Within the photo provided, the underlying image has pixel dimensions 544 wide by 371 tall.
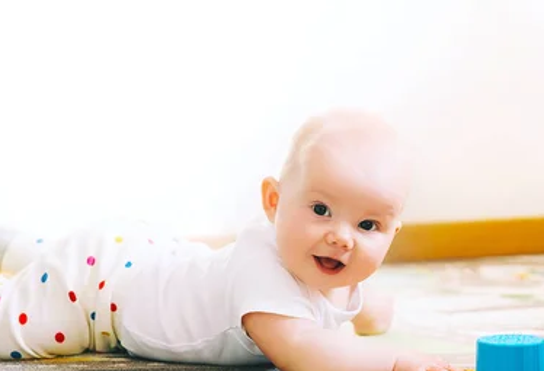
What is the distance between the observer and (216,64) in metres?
2.10

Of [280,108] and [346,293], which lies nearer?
[346,293]

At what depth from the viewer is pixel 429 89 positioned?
2.22m

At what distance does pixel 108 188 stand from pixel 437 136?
0.58m

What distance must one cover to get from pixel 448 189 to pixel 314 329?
1.04m

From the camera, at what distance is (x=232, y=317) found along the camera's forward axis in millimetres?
1307

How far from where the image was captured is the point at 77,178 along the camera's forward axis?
206cm

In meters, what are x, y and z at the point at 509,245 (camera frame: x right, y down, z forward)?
(0.42, 0.10, 2.26)

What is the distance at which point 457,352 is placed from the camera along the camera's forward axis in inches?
55.8

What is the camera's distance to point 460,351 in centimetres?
142

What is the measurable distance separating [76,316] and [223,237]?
73cm

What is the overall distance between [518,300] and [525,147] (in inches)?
22.3

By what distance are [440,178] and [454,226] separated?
9 cm

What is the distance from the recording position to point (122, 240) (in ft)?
4.71

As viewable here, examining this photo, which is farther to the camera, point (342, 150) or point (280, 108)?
point (280, 108)

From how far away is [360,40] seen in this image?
2.17m

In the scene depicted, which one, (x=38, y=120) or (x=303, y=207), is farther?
(x=38, y=120)

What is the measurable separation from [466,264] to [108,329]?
90 centimetres

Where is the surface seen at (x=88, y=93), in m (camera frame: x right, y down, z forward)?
(-0.29, -0.14, 2.04)

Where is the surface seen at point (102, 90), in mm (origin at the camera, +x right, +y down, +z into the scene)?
(-269, -150, 2052)

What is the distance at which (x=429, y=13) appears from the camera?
2205 millimetres
